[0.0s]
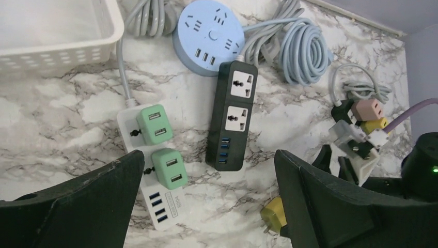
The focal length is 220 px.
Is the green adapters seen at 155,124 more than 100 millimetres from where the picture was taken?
Yes
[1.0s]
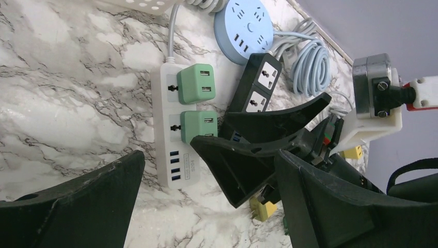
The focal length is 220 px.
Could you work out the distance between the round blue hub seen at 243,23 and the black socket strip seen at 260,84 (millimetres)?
102
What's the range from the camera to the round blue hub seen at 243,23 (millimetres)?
355
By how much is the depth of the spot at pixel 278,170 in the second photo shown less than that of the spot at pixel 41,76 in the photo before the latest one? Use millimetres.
113
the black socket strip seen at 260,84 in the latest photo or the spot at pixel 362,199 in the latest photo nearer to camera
spot at pixel 362,199 in the latest photo
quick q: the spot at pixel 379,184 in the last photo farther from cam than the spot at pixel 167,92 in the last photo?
Yes
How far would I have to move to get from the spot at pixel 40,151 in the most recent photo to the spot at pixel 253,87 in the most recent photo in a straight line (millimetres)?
273
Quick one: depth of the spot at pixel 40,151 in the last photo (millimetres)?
221
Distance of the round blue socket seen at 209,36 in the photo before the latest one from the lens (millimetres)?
328
